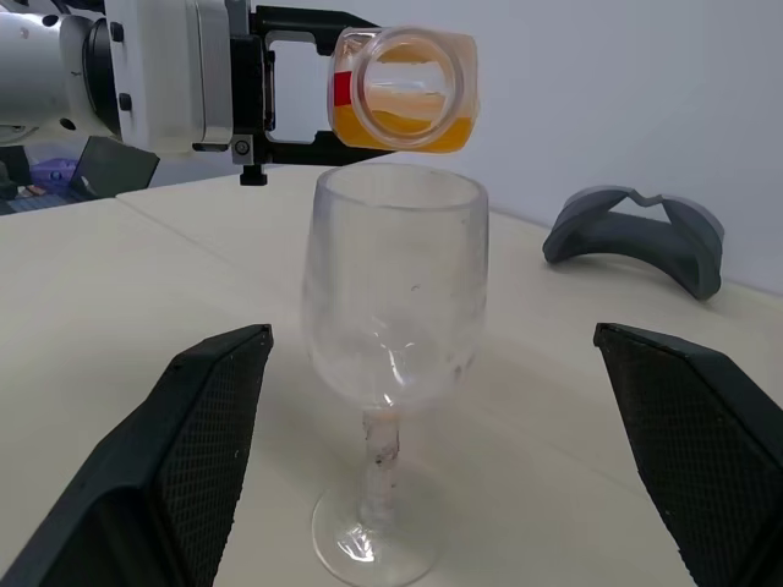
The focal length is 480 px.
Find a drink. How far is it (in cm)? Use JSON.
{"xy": [399, 125], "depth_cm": 16.5}
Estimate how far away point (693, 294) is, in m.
0.52
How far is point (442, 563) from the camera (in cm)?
23.0
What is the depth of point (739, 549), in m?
0.06
